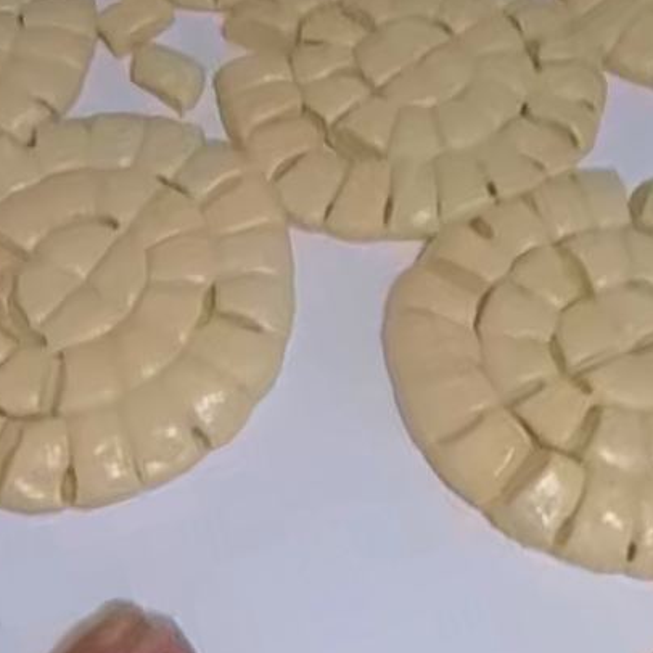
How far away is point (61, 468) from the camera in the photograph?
2.199ft

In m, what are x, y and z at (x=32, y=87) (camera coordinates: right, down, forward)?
(-0.244, -0.199, 0.806)

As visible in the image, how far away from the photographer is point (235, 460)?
2.644 feet

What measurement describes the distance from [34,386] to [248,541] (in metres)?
0.232

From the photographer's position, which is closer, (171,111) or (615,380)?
(615,380)

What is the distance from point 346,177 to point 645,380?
26.6 centimetres

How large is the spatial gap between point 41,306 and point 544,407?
1.178 ft

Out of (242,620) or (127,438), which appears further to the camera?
(242,620)

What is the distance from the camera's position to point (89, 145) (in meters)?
0.783

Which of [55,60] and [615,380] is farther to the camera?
[55,60]

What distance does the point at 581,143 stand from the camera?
2.625 feet

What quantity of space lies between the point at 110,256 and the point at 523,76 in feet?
1.219

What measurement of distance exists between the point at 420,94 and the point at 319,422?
27.9cm

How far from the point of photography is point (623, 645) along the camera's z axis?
800mm

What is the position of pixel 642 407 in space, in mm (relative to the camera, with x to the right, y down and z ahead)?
(218, 54, 701)

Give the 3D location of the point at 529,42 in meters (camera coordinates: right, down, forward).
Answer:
(0.175, -0.243, 0.831)

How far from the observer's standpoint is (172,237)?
74.4 centimetres

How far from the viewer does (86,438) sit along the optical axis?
26.64 inches

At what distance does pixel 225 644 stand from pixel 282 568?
0.242ft

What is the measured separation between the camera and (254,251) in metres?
0.741

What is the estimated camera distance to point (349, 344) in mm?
778
